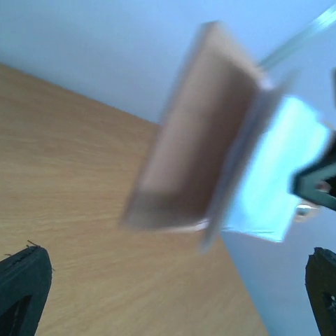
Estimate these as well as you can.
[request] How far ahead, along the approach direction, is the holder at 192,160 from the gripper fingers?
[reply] About 81mm.
